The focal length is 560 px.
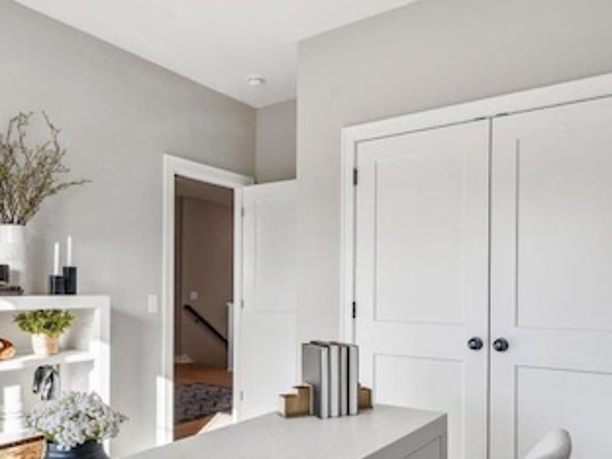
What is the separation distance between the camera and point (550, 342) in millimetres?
2483

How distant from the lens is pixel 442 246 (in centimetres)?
285

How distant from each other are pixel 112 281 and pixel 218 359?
17.2ft

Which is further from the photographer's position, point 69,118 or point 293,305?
point 293,305

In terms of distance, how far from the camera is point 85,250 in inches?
129

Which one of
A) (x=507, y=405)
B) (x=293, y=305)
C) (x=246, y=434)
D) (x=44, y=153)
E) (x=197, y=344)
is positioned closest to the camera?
(x=246, y=434)

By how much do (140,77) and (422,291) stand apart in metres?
2.26

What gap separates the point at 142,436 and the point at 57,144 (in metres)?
1.82

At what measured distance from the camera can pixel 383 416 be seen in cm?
180

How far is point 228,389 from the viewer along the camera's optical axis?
245 inches

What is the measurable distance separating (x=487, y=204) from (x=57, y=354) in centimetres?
229

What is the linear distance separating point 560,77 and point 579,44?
0.50 feet

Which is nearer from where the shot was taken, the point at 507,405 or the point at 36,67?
the point at 507,405

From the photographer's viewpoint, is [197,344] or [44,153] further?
[197,344]

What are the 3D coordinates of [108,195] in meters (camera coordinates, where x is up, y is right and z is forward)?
(0.19, -1.19, 3.46)

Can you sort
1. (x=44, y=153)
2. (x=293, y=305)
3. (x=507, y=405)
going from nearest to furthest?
(x=507, y=405) < (x=44, y=153) < (x=293, y=305)

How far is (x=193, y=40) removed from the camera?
11.5ft

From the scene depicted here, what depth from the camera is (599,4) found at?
2.58m

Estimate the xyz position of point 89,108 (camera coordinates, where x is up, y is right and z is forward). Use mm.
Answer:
(679, -1265, 3418)

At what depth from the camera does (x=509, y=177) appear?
269 cm

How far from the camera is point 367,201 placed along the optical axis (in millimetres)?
3131

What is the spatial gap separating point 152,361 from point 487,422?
2104 millimetres

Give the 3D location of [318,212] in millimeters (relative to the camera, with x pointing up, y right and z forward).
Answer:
(79, 74, 3350)
